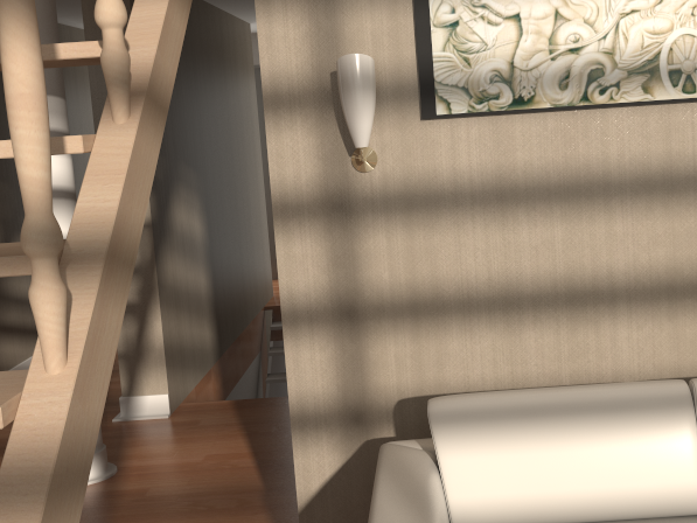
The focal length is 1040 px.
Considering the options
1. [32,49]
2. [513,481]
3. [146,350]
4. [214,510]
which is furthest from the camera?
[146,350]

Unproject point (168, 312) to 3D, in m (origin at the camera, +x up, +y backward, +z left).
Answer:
(-0.28, -5.81, 0.98)

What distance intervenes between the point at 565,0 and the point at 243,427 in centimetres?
306

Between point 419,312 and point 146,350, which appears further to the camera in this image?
point 146,350

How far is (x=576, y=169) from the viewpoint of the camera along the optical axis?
10.3 feet

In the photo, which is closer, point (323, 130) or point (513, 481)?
point (513, 481)

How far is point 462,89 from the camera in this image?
3.12 m

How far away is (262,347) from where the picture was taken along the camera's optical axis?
8.58 meters

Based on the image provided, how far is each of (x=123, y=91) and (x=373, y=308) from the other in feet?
5.13

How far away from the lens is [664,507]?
9.01 ft

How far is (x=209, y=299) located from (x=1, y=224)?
4.43 feet

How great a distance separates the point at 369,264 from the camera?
3.23 m

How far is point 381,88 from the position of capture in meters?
3.15

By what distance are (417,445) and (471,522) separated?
0.30 m

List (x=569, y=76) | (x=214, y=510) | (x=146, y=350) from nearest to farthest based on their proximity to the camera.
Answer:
(x=569, y=76)
(x=214, y=510)
(x=146, y=350)

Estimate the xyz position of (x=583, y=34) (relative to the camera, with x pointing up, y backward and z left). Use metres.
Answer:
(0.69, -3.07, -0.71)

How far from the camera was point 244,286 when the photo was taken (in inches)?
316

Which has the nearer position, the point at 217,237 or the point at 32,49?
the point at 32,49

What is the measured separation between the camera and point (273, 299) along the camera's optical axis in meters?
9.18

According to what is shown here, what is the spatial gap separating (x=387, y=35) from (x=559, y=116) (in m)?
0.58

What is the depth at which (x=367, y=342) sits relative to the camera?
327 cm

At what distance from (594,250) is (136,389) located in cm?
326

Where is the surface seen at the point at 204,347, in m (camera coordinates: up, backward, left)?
(-0.54, -6.61, 0.89)
